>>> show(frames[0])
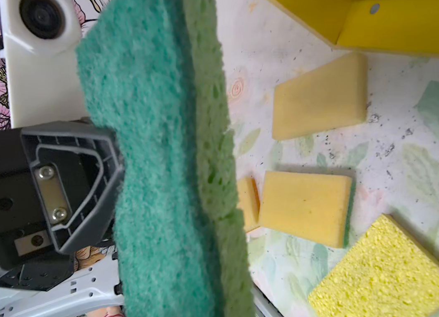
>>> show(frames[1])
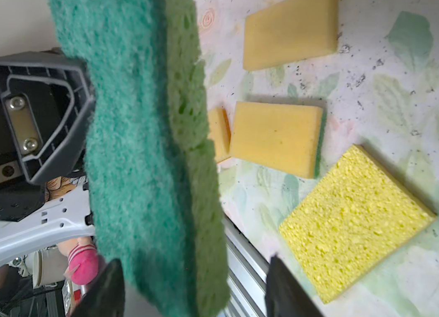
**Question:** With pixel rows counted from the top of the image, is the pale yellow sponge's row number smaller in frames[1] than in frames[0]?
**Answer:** yes

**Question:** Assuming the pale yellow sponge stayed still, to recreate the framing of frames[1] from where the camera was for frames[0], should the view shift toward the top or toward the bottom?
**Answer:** toward the bottom

